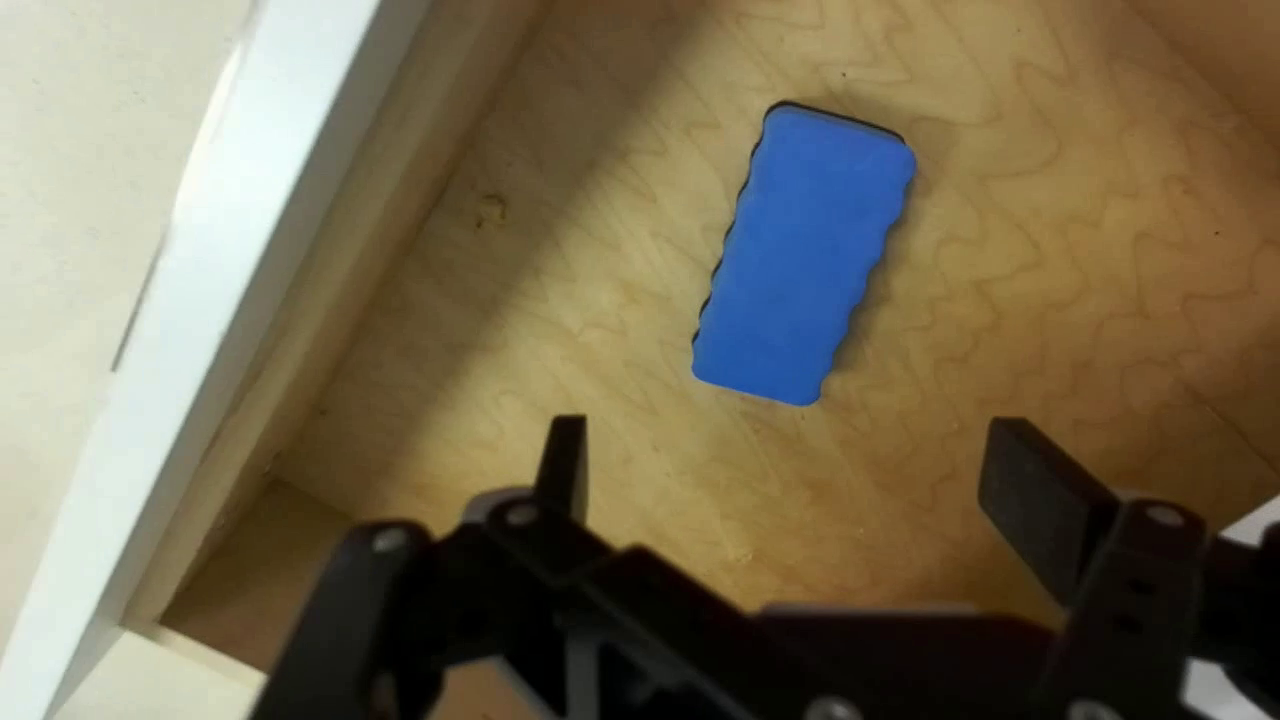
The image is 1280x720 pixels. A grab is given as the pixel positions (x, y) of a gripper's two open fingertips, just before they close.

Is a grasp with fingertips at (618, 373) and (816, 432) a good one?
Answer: No

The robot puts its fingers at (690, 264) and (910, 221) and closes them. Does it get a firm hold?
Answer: Yes

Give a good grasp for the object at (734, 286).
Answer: [[694, 234], [883, 282]]

